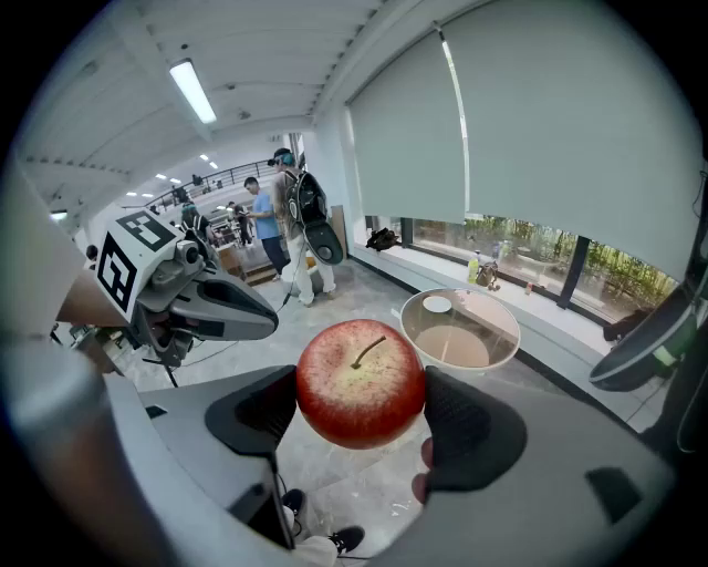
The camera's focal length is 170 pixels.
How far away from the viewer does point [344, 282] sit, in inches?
About 99.7 inches
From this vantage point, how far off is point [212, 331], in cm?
About 12.5 centimetres
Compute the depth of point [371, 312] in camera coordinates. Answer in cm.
About 181.5 centimetres
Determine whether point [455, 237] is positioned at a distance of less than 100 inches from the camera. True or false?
True
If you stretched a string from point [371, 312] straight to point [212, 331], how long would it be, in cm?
About 173.7 centimetres
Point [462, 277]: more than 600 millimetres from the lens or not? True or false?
True
